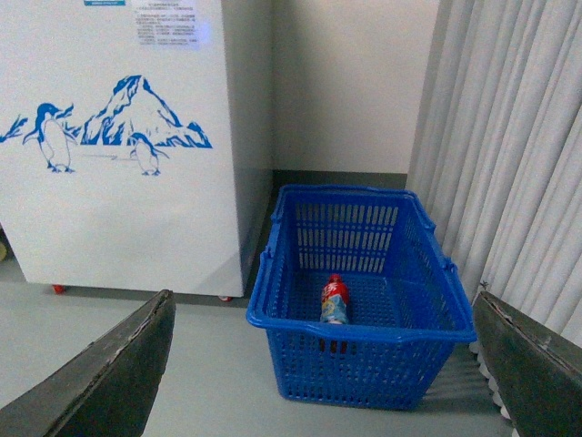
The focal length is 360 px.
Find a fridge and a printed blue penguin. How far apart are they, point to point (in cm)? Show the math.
Fridge: at (136, 100), depth ≈ 59.1 cm
Printed blue penguin: at (144, 150), depth ≈ 63.7 cm
Difference in the image plane ≈ 7.4 cm
Depth difference = 63.7 - 59.1 = 4.6 cm
Straight-line distance = √(difference in the image plane² + depth difference²) = √(7.4² + 4.6²) = 8.7 cm
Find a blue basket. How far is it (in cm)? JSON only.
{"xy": [370, 236], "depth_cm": 89.4}
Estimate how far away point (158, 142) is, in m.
0.629
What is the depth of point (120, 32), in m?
0.540
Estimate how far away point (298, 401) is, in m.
0.682
